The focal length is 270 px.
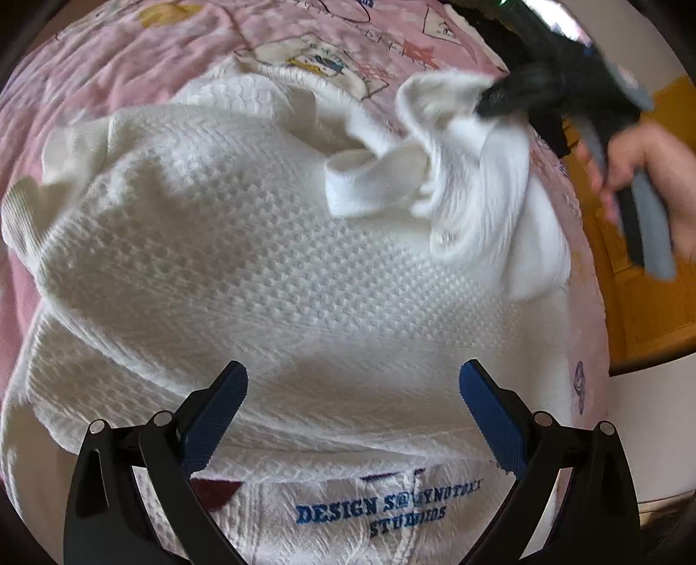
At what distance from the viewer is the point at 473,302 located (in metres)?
0.216

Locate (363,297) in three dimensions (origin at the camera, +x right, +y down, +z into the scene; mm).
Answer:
(9, 8, 168)

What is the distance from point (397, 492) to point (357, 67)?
1.639 ft

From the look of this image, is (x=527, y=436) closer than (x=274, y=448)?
Yes

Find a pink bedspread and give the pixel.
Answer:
(109, 57)

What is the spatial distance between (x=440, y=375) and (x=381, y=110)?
301 millimetres

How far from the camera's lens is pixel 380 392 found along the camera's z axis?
0.153 metres

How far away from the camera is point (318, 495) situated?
12.4 cm

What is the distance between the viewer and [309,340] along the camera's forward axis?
147 millimetres

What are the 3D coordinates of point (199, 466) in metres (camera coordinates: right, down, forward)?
(-0.046, 0.056, 0.057)

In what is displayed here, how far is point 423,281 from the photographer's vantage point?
0.631ft

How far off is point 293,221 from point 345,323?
68 millimetres

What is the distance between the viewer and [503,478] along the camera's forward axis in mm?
199

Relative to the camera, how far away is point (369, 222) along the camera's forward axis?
0.587 ft

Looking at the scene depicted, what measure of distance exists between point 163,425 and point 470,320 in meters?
0.222

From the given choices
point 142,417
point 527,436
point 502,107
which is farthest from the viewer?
point 502,107

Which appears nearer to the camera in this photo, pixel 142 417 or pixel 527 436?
pixel 527 436

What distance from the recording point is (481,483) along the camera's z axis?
18.3 cm

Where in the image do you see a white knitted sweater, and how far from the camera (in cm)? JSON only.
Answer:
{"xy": [270, 244], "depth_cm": 14.3}
